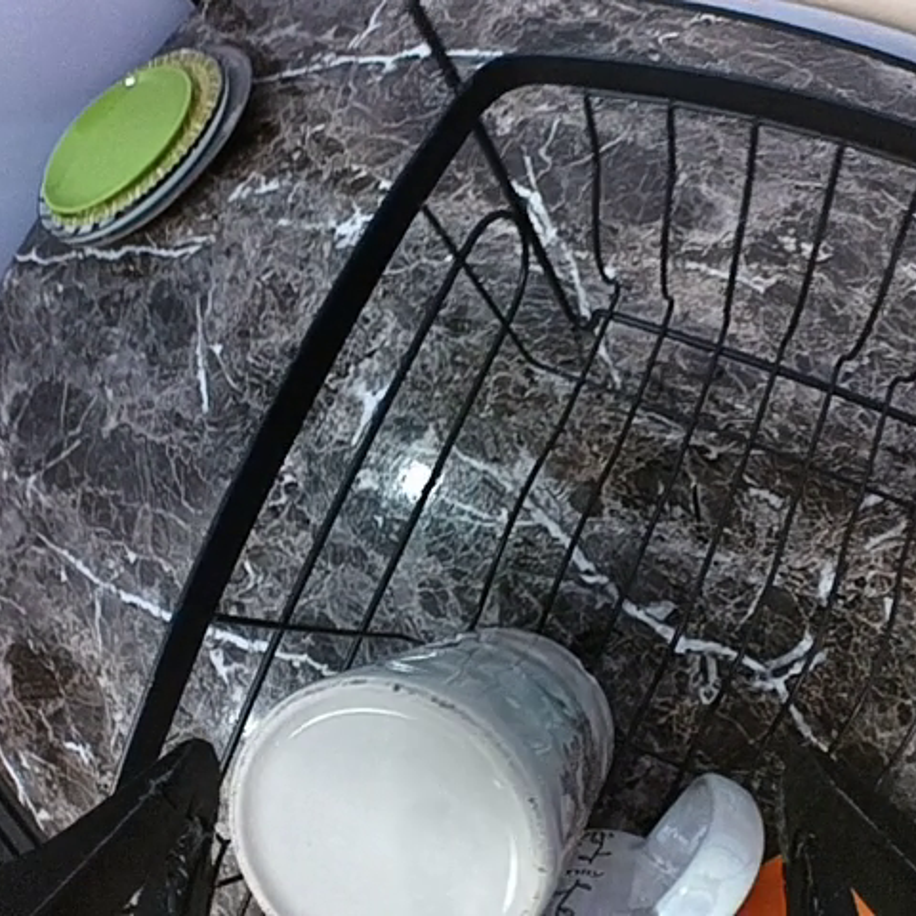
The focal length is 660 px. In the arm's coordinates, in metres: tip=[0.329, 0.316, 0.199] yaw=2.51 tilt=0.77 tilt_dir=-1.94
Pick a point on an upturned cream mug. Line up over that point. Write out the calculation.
Upturned cream mug: at (420, 783)
Spot straight below the gripper: (543, 757)
Offset right in the picture ≈ -0.022 m
Offset up in the picture ≈ -0.005 m
Picture right, in the arm's axes = (cos(yaw), sin(yaw)) = (cos(2.51), sin(2.51)) = (-0.807, 0.590)
Picture up, in the arm's axes = (-sin(yaw), cos(yaw)) = (-0.590, -0.807)
Move = offset right · picture right + offset up · picture up = -0.022 · (-0.807, 0.590) + (-0.005) · (-0.590, -0.807) = (0.021, -0.009) m
Goal = tip + move = (0.329, 0.316) + (0.021, -0.009) = (0.350, 0.307) m
Length of the move = √(0.021² + (-0.009)²) = 0.023 m
Lined up already (within 0.02 m)? 0.023 ≥ 0.02, so no
